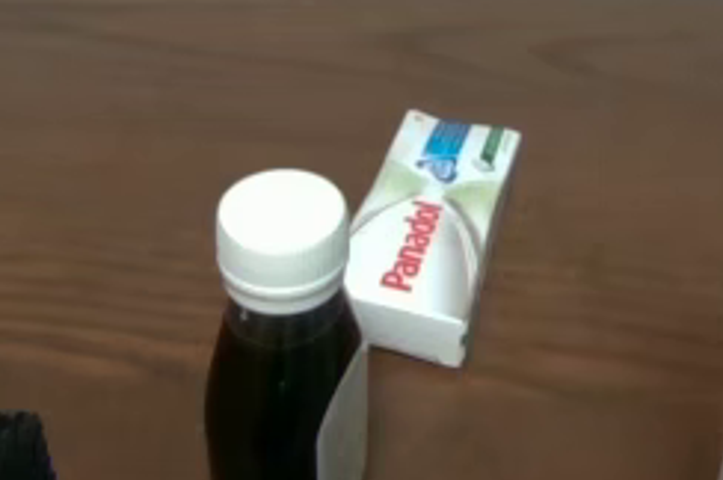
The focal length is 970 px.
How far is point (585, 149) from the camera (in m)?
0.46
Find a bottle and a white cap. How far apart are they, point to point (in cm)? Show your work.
Bottle: at (285, 392), depth ~ 22.4 cm
White cap: at (280, 211), depth ~ 21.9 cm
Gap across the image ~ 4.3 cm
Depth gap = 22.4 - 21.9 = 0.5 cm
Straight-line distance = sqrt(gap across the image**2 + depth gap**2) = sqrt(4.3**2 + 0.5**2) = 4.3 cm
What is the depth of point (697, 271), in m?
0.39
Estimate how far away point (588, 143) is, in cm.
46.3
